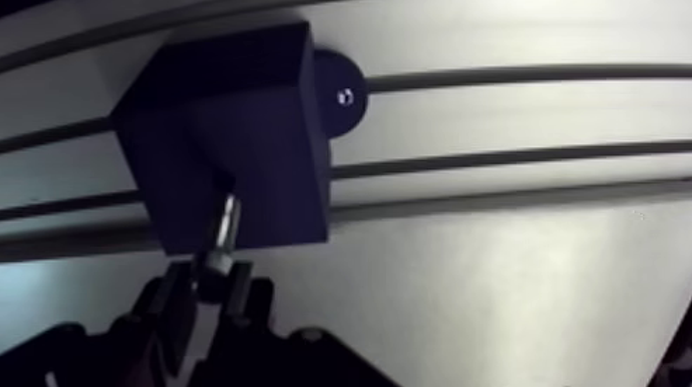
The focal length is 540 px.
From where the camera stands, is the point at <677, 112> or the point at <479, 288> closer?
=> the point at <677, 112>
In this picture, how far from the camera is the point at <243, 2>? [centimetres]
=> 23.7 centimetres
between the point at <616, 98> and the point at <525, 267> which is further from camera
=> the point at <525, 267>
